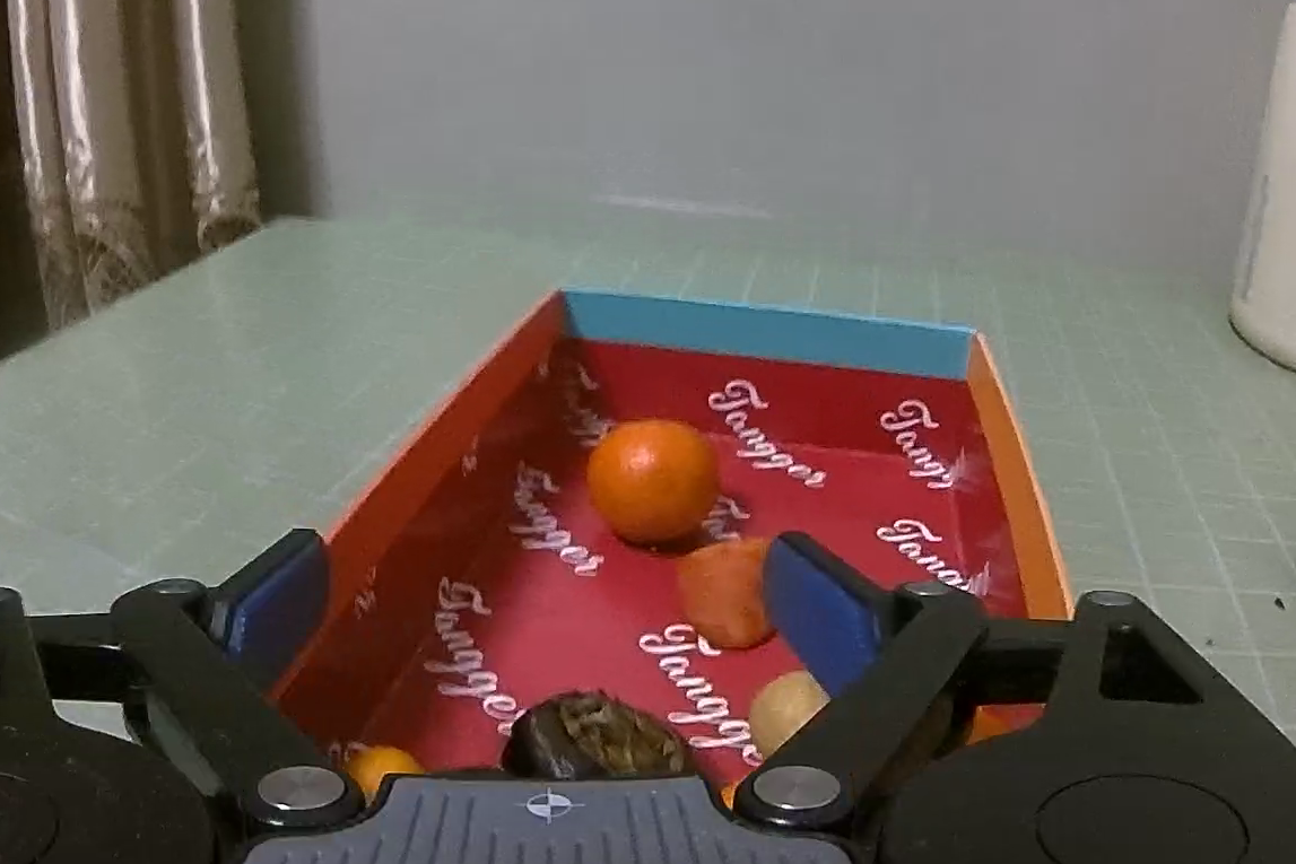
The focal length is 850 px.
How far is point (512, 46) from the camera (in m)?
0.616
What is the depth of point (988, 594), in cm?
21.9
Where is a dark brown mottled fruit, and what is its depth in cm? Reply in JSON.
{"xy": [579, 735], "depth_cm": 16.1}
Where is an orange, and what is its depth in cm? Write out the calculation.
Pixel: (653, 476)
Edges: (586, 482), (718, 482)
Apparent size = 718 - 586 = 132 px
Actual size ≈ 4.2 cm
Depth = focal length · actual size / apparent size = 850 · 4.2 / 132 = 27.0 cm
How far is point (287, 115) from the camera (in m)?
0.719
